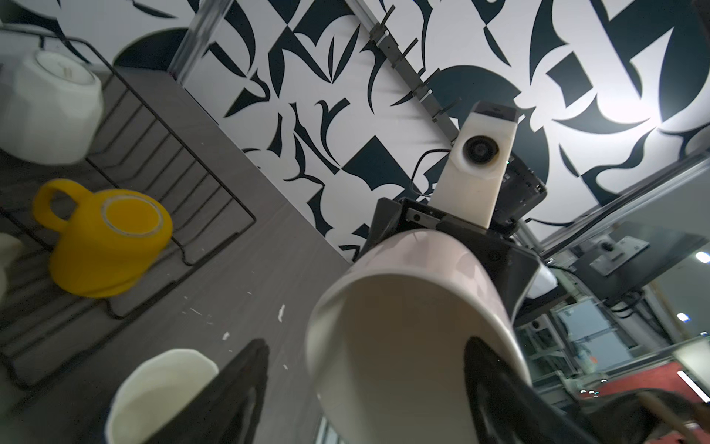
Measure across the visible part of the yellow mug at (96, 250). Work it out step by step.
Real size ≈ 11.5 cm
Edge pixels: (88, 297), (107, 189)
Size in the image = √((107 - 88)² + (297 - 189)²) = 110 px
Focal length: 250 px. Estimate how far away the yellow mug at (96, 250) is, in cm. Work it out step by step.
Distance = focal length · real size / size in the image = 250 · 11.5 / 110 = 26.1 cm
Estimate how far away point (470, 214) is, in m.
0.19
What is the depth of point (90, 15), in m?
0.45
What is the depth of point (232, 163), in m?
0.62
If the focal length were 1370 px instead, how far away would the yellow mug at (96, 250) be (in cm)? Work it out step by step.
Distance = focal length · real size / size in the image = 1370 · 11.5 / 110 = 143.2 cm
